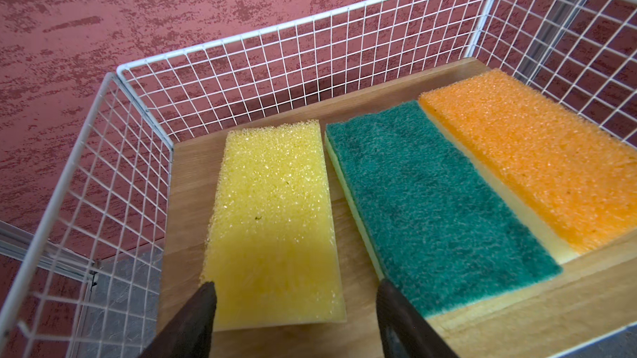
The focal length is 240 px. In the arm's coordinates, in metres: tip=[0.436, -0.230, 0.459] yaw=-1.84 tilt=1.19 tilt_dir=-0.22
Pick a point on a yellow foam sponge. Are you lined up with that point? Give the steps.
Yellow foam sponge: at (271, 257)
Going straight down, the gripper lands at: (298, 304)
Error right in the image ≈ -0.013 m
Error up in the image ≈ 0.019 m
Image right, in the arm's axes = (cos(yaw), sin(yaw)) = (cos(-1.84), sin(-1.84)) = (-0.266, -0.964)
Image up, in the arm's axes = (-sin(yaw), cos(yaw)) = (0.964, -0.266)
Move = error right · image right + error up · image up = -0.013 · (-0.266, -0.964) + 0.019 · (0.964, -0.266) = (0.022, 0.007) m
Goal = tip + move = (0.436, -0.230) + (0.022, 0.007) = (0.458, -0.223) m
Distance to move = √(0.022² + 0.007²) = 0.023 m
Lined up (within 0.02 m)? 0.023 ≥ 0.02, so no
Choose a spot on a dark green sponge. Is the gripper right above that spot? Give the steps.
Dark green sponge: at (454, 248)
Going straight down, the gripper lands at: (298, 304)
Error right in the image ≈ 0.074 m
Error up in the image ≈ 0.018 m
Image right, in the arm's axes = (cos(yaw), sin(yaw)) = (cos(-1.84), sin(-1.84)) = (-0.266, -0.964)
Image up, in the arm's axes = (-sin(yaw), cos(yaw)) = (0.964, -0.266)
Move = error right · image right + error up · image up = 0.074 · (-0.266, -0.964) + 0.018 · (0.964, -0.266) = (-0.002, -0.076) m
Goal = tip + move = (0.436, -0.230) + (-0.002, -0.076) = (0.434, -0.306) m
Distance to move = √((-0.002)² + (-0.076)²) = 0.076 m
Lined up (within 0.02 m)? 0.076 ≥ 0.02, so no
